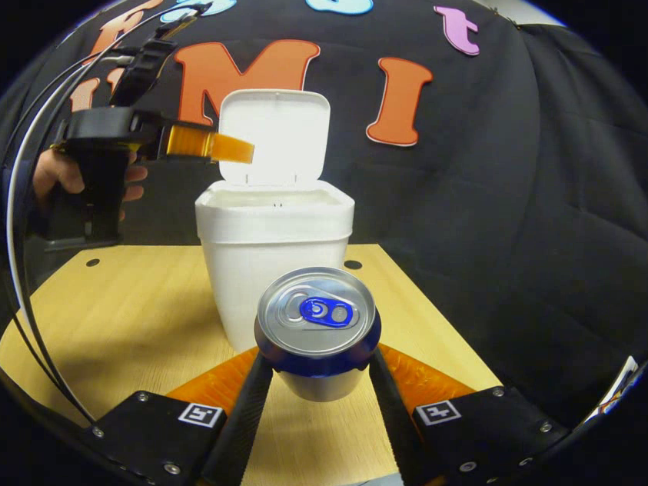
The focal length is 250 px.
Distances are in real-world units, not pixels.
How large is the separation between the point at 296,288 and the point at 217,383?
0.07 m

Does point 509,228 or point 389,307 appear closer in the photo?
point 389,307

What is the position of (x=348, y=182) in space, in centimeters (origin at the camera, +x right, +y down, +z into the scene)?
(6.9, -18.9, 66.1)

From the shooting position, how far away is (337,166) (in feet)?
2.05

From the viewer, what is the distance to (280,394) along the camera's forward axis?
29.6 centimetres

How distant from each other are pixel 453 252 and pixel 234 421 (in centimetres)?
80.8

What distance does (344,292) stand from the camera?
0.365ft

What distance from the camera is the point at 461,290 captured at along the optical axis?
756mm

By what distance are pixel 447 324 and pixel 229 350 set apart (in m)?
0.43

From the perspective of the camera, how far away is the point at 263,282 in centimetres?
29.3

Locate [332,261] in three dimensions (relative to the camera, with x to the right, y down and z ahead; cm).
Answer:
(1.0, 2.6, 29.5)

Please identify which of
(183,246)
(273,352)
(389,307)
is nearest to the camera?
(273,352)

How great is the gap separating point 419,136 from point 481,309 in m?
0.68

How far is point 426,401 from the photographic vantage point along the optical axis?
0.246 ft

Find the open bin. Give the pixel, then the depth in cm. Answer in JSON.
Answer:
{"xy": [274, 255], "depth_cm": 27.3}

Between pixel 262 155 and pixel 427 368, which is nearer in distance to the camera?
pixel 427 368

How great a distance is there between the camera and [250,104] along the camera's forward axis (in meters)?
0.34

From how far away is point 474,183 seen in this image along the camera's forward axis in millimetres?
603
